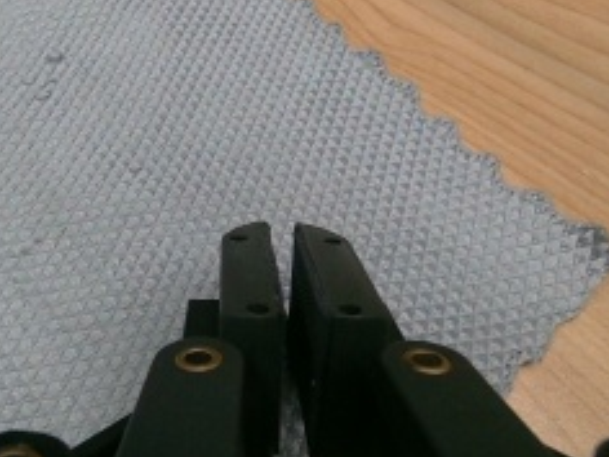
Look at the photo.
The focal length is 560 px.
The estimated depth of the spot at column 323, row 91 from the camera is 5.6 in.
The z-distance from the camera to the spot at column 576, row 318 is 4.7 in.
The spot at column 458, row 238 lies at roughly 4.9 in from the camera.
